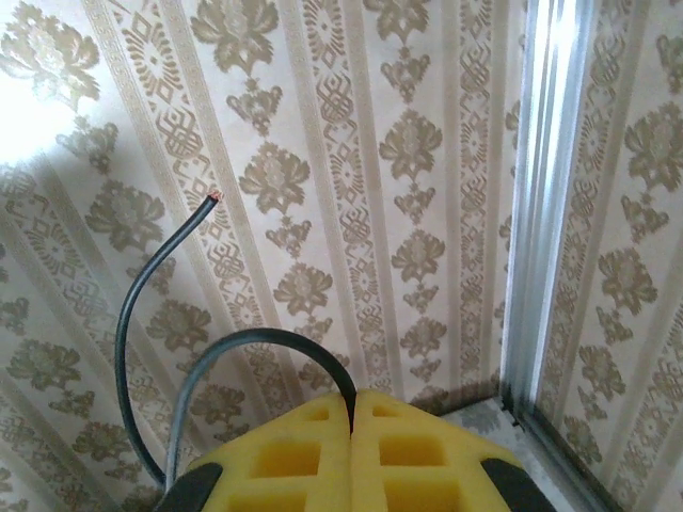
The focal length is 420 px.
Question: Estimate depth: point (x=587, y=59). Give it in millimeters. No need to be exact.
Answer: 377

Question: Estimate depth: point (x=245, y=45). Give it in millimeters. No need to be exact.
Answer: 339

Question: Estimate depth: point (x=292, y=27). Give it in millimeters. No need to be exact.
Answer: 342

